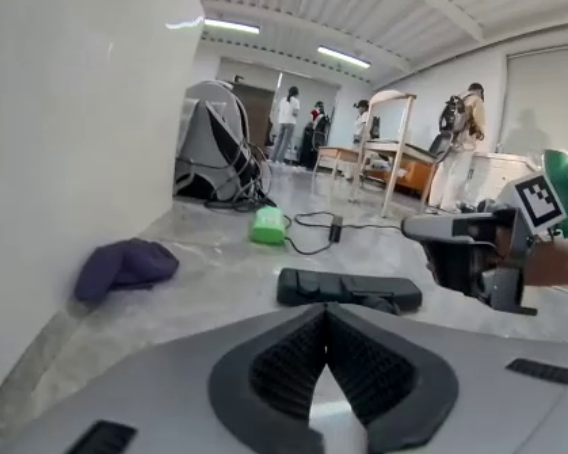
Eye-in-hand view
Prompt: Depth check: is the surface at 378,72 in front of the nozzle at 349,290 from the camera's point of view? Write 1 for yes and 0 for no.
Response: 0

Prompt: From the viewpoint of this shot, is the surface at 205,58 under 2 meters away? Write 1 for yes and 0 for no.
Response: 0

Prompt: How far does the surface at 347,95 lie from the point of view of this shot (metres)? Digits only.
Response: 4.53

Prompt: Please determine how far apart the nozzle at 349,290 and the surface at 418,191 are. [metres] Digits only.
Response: 3.24

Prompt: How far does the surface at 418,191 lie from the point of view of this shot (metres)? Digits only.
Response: 2.77

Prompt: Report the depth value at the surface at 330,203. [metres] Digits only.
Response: 1.09

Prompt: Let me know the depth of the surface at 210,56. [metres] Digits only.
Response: 4.08

